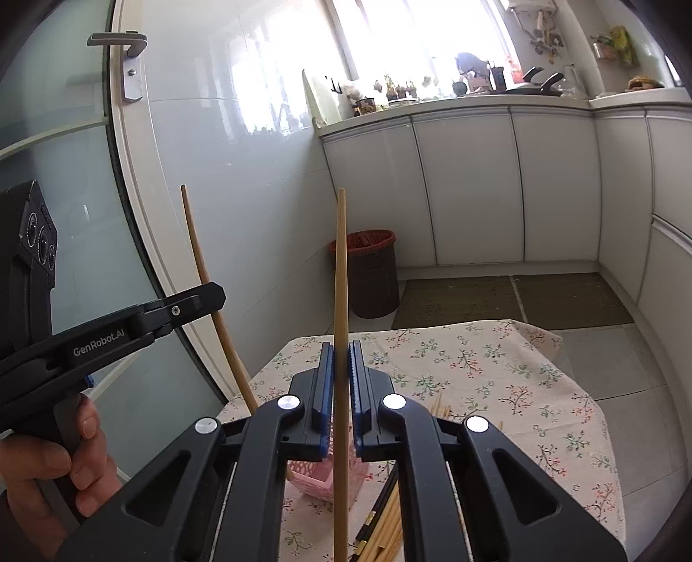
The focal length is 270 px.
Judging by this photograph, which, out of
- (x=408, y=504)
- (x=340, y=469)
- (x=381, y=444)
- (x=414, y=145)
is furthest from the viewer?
(x=414, y=145)

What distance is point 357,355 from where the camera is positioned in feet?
0.348

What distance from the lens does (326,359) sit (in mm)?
104

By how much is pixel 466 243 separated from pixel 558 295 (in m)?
0.456

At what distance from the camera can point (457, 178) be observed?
2.968 feet

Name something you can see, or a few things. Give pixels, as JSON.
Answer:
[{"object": "handle", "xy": [126, 65]}]

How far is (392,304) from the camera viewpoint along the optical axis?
41.47 inches

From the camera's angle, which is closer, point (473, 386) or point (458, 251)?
point (473, 386)

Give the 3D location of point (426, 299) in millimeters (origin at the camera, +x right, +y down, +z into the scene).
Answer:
(354, 54, 1065)

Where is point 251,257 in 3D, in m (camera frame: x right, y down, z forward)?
(-0.246, -0.079, 0.699)

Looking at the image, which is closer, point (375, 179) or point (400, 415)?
point (400, 415)

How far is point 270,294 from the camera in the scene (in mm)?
768

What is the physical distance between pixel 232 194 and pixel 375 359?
53.6cm

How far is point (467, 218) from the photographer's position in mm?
969

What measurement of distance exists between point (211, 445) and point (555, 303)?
1.114 m

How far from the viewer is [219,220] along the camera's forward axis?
1.962ft

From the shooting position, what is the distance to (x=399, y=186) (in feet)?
3.337

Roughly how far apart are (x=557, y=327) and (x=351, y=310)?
83.0cm
